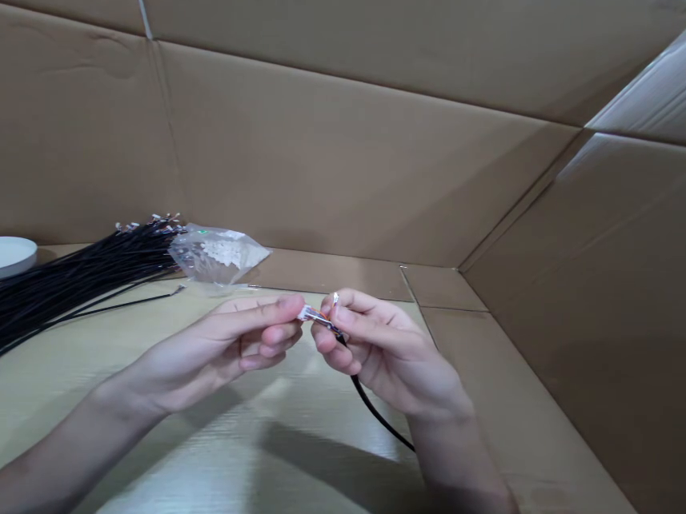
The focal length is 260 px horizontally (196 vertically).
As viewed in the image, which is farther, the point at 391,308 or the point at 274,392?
the point at 274,392

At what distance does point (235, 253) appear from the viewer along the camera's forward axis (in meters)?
0.573

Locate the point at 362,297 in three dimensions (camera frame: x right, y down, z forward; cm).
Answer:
(1.4, 4.0, 18.9)

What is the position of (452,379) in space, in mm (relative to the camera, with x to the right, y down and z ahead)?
(69, 104, 166)

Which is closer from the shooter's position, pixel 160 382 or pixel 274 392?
pixel 160 382

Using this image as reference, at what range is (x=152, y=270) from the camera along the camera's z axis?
0.484 meters

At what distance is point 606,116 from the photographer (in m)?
0.485

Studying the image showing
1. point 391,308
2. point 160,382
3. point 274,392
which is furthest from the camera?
point 274,392

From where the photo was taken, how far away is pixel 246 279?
20.74 inches

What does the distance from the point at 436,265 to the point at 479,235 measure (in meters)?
0.150

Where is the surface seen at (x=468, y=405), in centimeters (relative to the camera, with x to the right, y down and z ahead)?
(8.5, 13.5, 17.8)

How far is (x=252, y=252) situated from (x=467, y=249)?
0.551 meters

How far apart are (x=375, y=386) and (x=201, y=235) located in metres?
0.439

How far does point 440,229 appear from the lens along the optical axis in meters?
0.658

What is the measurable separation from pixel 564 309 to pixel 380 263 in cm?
37.4

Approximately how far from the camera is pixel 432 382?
16.0cm

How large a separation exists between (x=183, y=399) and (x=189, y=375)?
25mm

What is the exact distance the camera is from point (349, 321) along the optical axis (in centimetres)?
15.2

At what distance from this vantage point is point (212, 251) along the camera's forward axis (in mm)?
558

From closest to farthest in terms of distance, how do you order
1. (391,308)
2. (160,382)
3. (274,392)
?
(160,382)
(391,308)
(274,392)

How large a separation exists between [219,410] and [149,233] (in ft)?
1.455

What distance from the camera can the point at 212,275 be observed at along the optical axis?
489mm

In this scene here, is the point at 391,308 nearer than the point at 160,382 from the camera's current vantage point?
No
